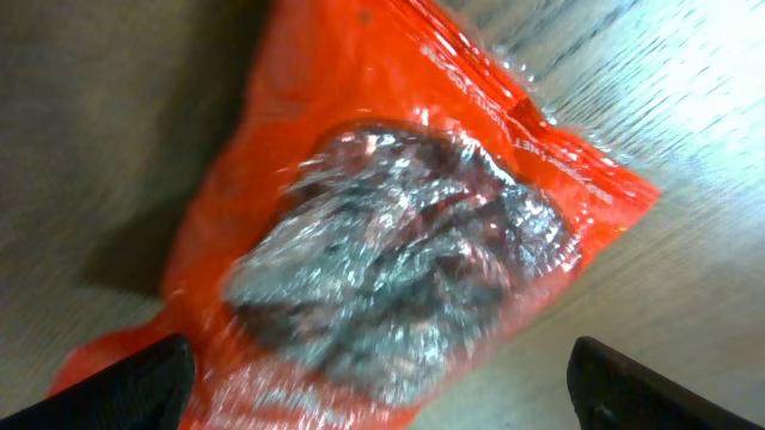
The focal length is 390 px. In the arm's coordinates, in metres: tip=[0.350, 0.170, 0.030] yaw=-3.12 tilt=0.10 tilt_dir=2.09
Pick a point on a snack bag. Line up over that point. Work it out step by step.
Snack bag: pixel (404, 213)
Spot straight below the gripper: (375, 284)
Error right in the image: about 0.008 m
Error up in the image: about 0.023 m
Image right, in the arm's axes = (cos(yaw), sin(yaw)) = (cos(-3.12), sin(-3.12)) = (-1.000, -0.022)
Image up, in the arm's axes = (-sin(yaw), cos(yaw)) = (0.022, -1.000)
Move = error right * image right + error up * image up = 0.008 * (-1.000, -0.022) + 0.023 * (0.022, -1.000) = (-0.007, -0.023) m
Target = tip + move = (0.350, 0.170) + (-0.007, -0.023) = (0.343, 0.147) m
Length of the move = sqrt((-0.007)^2 + (-0.023)^2) = 0.024 m
Lined up already (within 0.02 m)? 0.024 >= 0.02, so no
